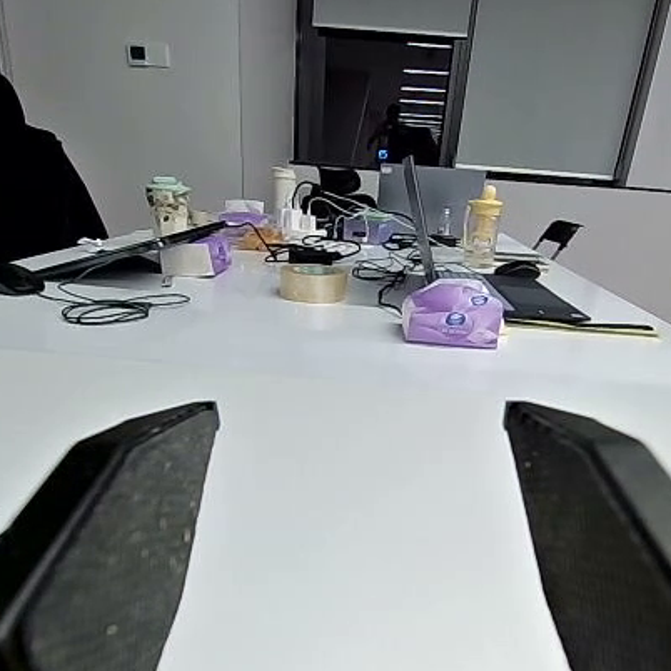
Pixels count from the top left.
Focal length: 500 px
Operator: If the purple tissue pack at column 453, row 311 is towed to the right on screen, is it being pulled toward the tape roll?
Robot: No.
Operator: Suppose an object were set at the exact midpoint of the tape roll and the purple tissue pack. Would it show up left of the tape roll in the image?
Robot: No.
